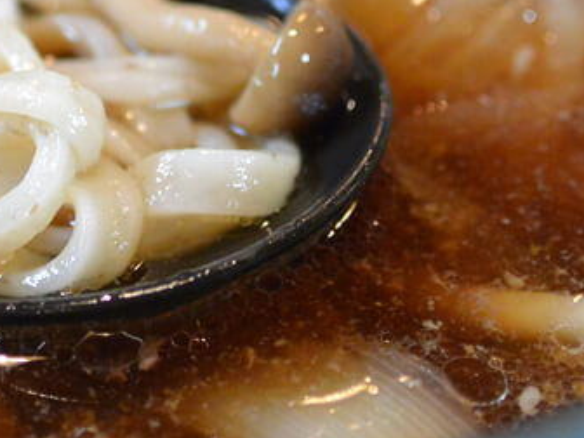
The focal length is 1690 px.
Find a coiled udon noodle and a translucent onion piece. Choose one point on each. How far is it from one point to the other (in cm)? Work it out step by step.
Coiled udon noodle: pixel (30, 112), depth ≈ 17.2 cm
Translucent onion piece: pixel (334, 409), depth ≈ 15.8 cm
Offset across the image ≈ 4.0 cm
Depth offset = 17.2 - 15.8 = 1.4 cm
Straight-line distance = √(offset across the image² + depth offset²) = √(4.0² + 1.4²) = 4.2 cm
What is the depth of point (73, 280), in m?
0.165
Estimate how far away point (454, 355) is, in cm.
16.5
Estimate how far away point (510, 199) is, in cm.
18.4
